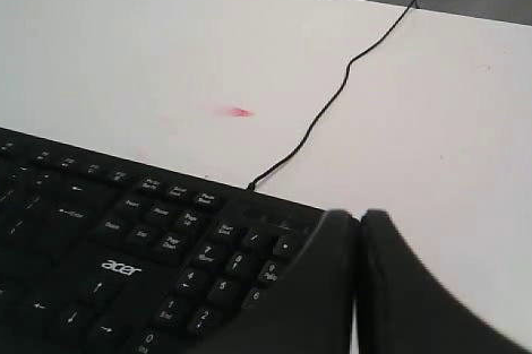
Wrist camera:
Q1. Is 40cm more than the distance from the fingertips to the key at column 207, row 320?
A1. Yes

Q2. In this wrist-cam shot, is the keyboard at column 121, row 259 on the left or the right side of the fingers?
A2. left

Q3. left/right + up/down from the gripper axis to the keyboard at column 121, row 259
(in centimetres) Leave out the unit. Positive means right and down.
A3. [-11.8, 9.5]

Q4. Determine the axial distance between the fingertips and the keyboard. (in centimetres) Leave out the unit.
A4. 14.9

